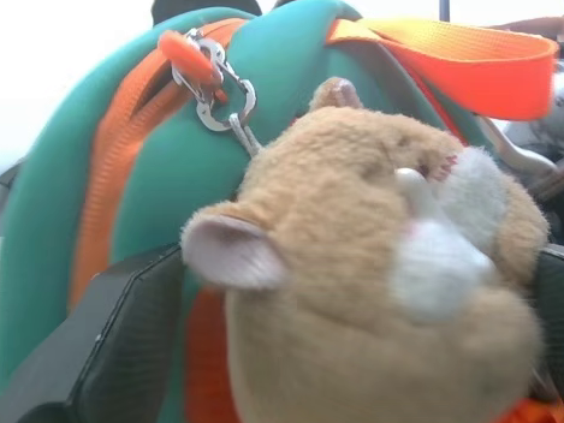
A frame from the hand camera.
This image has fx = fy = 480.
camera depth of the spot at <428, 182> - 9.5 cm
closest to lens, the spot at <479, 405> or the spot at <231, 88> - the spot at <479, 405>
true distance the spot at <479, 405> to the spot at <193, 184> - 7.1 cm
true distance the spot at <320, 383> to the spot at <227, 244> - 2.8 cm
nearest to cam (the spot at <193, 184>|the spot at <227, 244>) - the spot at <227, 244>
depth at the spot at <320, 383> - 7.4 cm
